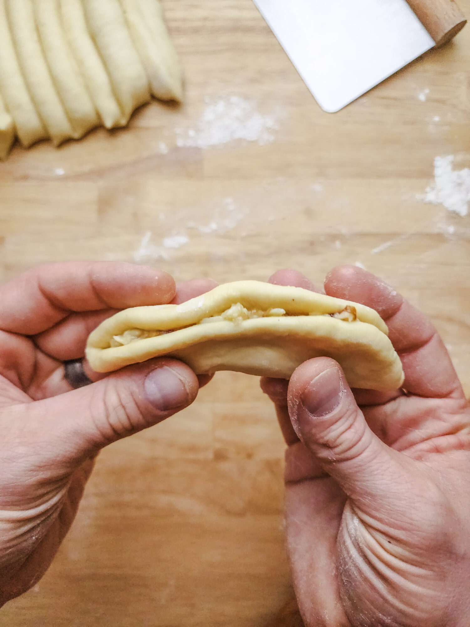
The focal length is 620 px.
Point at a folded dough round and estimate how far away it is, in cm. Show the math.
Pixel: (253, 333)
Opposite edges: (93, 331), (389, 341)
Apparent size = √((389 − 93)² + (341 − 331)²) = 296 px
Actual size ≈ 11.5 cm
Distance from the camera = focal length × actual size / apparent size = 620 × 11.5 / 296 = 24.1 cm
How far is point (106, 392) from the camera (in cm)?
24.8
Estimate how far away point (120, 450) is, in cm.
34.8
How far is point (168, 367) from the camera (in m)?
0.25
